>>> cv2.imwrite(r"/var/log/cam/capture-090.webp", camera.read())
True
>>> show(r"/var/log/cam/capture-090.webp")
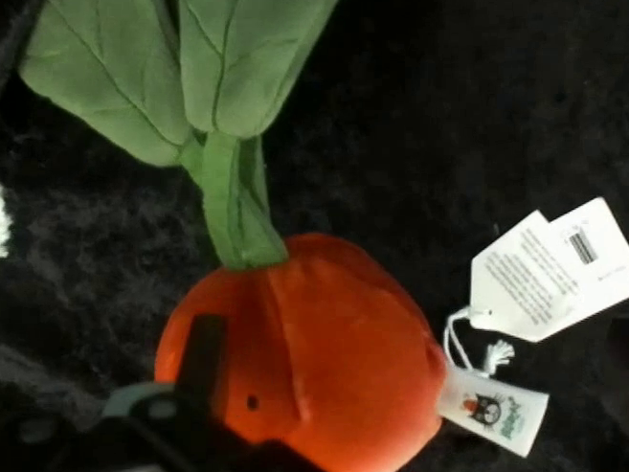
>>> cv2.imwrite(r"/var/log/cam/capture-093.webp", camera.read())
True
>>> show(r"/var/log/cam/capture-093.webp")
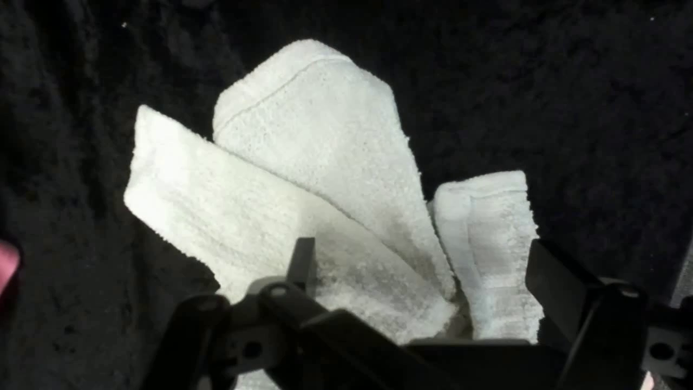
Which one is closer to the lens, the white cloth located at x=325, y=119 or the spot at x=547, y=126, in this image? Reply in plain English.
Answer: The white cloth located at x=325, y=119 sits closer.
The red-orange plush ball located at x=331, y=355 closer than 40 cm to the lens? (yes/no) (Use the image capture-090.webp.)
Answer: yes
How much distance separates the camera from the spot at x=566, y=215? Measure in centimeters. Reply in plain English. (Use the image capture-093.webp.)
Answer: Close to 21.3 cm.
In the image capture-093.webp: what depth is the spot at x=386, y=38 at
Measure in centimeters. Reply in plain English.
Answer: About 20.3 cm from the camera.
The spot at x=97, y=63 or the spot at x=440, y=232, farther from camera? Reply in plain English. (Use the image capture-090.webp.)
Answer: The spot at x=440, y=232 is deeper.
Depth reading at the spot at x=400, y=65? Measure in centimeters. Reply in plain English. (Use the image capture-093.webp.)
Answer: The depth is 20.5 cm.
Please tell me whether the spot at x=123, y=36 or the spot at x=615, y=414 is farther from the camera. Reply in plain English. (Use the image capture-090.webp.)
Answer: The spot at x=123, y=36 is more distant.
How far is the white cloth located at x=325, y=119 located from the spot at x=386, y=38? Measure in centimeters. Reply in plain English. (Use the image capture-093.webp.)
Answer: About 6.6 cm apart.
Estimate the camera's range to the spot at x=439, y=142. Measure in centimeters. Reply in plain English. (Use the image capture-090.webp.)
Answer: I'd say 22.6 cm.
